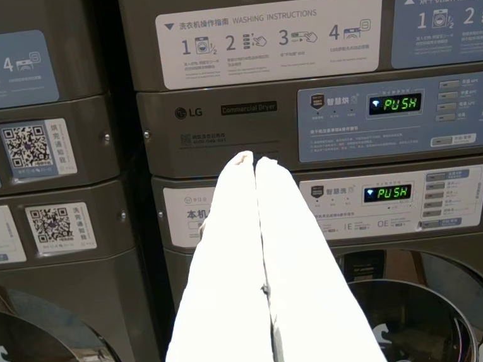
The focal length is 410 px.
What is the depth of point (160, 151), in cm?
62.3
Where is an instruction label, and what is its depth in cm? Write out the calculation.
Location: (309, 37)
Opposite edges: (160, 53), (380, 30)
Span in the image = sqrt((380 - 160)**2 + (53 - 30)**2) = 221 px
Actual span ~ 28.6 cm
Depth = focal length * actual span / span in the image = 410 * 28.6 / 221 = 53.1 cm
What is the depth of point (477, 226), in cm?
64.8
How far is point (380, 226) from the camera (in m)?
0.644
